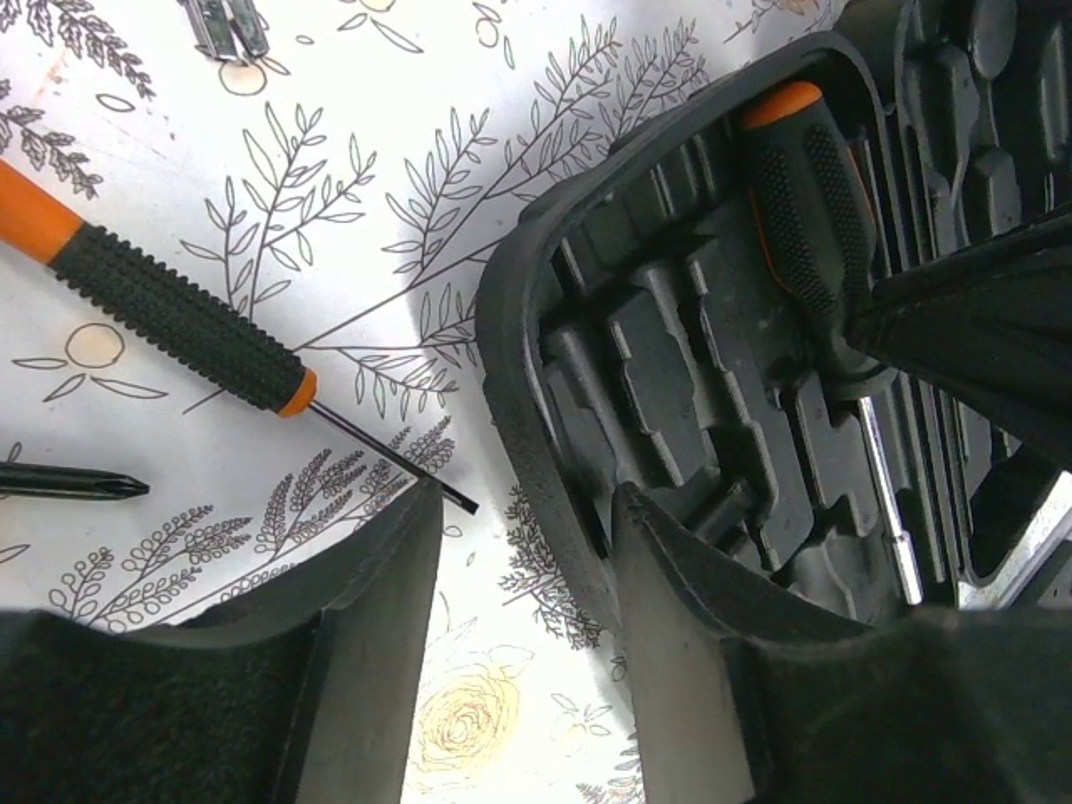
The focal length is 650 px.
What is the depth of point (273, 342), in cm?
12.4
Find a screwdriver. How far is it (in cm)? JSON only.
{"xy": [136, 288], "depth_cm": 10.5}
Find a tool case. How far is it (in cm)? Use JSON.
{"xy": [649, 360], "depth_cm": 15.6}
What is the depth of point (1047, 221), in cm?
15.6
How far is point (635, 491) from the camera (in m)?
0.137
